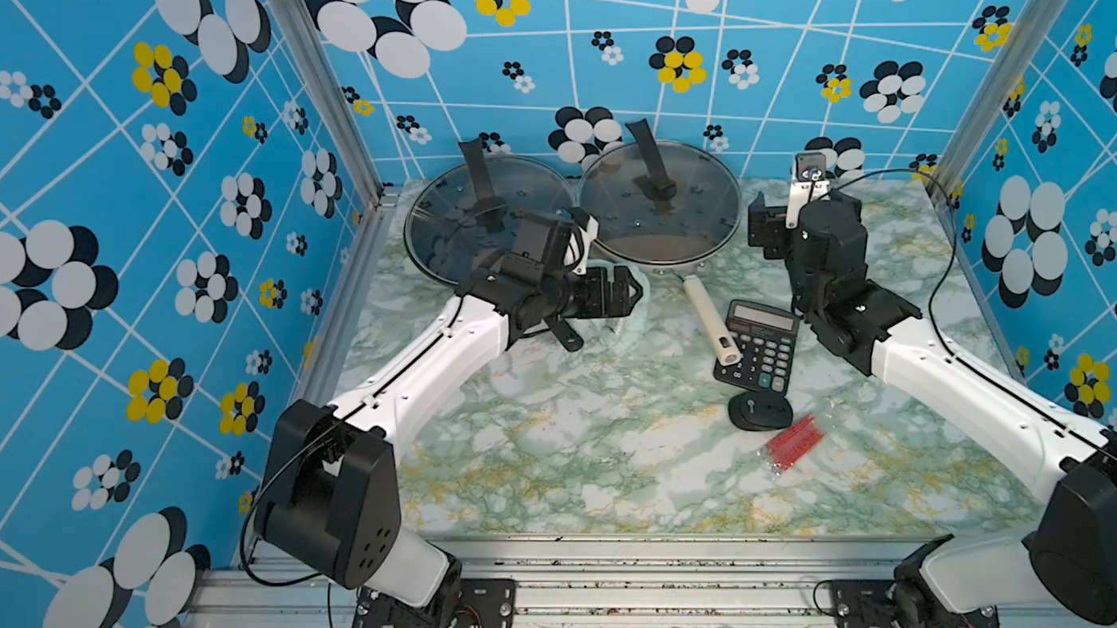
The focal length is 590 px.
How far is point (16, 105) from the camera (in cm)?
53.8
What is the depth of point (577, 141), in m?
1.188
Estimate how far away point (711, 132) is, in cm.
116.8
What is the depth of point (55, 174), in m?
0.581
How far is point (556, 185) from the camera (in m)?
1.123
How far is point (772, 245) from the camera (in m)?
0.743
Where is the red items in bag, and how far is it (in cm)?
(795, 444), 88.4 cm
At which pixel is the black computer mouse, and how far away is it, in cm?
(747, 412), 89.5 cm
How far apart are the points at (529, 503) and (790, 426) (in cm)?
40.3
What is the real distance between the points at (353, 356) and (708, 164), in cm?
74.2
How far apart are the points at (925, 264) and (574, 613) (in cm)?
85.0
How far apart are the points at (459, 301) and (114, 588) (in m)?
0.512
